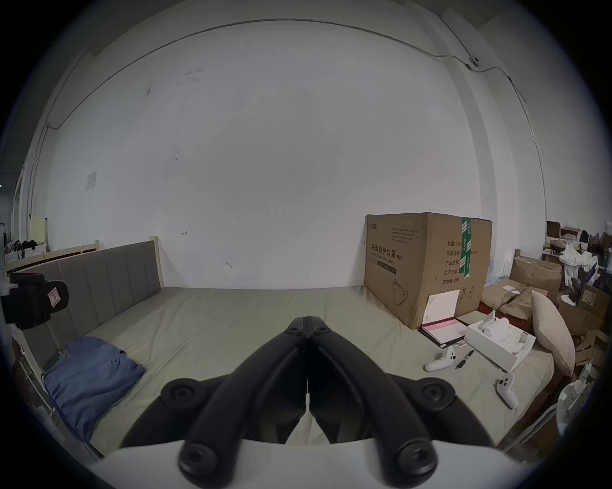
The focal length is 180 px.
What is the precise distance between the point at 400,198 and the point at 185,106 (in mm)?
1783

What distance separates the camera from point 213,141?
3.284ft

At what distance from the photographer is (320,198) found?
3.695ft

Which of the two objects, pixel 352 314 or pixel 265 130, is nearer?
pixel 352 314

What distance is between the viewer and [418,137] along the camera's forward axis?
42.67 inches

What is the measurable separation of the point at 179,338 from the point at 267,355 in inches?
29.33

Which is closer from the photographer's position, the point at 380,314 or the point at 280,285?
the point at 380,314

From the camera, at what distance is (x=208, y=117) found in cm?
96.5

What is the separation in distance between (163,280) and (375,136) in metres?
1.876

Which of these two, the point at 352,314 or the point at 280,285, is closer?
the point at 352,314

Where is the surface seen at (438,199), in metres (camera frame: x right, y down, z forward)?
(1.043, -0.360, 1.150)

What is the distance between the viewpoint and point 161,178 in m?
0.986

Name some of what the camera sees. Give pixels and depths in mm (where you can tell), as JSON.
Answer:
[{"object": "grey padded headboard", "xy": [100, 285]}, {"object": "olive-green bed sheet", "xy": [232, 318], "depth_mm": 753}]

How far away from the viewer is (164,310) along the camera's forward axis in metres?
0.726

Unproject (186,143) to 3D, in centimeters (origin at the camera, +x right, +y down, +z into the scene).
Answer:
(-84.8, -72.6, 97.7)

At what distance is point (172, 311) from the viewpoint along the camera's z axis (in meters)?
0.735

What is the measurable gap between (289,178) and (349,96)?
0.800m

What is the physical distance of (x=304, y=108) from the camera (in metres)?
1.025
